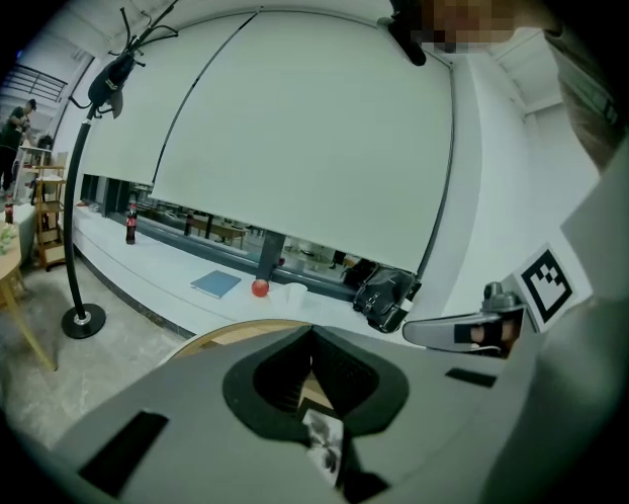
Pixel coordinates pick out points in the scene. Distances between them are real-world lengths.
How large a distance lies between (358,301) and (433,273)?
484mm

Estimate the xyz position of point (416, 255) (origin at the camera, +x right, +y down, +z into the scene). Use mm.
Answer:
(619, 21, 834)

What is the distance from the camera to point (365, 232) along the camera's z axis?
773 millimetres

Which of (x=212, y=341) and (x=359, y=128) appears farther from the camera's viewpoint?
(x=359, y=128)

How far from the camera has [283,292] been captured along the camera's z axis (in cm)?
63.7

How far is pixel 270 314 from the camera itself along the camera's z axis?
0.577m

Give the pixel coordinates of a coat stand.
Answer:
(71, 208)

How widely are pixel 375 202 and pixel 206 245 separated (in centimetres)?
106.5

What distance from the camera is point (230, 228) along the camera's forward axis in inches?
71.02

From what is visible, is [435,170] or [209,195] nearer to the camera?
[209,195]

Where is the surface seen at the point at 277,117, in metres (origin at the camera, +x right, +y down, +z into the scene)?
(-0.184, -0.681, 0.616)

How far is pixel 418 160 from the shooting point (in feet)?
2.331

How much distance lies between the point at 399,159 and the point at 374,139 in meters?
0.177

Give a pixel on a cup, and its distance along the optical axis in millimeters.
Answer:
[294,292], 655 millimeters

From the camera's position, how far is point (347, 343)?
0.262 feet

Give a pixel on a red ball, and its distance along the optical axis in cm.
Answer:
(260, 288), 63.7 cm

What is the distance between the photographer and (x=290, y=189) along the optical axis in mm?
697

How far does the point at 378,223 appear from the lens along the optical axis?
0.769 m

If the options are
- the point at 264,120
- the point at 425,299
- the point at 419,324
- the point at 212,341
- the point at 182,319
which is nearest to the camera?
the point at 419,324

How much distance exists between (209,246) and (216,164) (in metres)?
0.523

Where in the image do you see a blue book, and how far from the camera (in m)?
(215, 283), 0.614 m
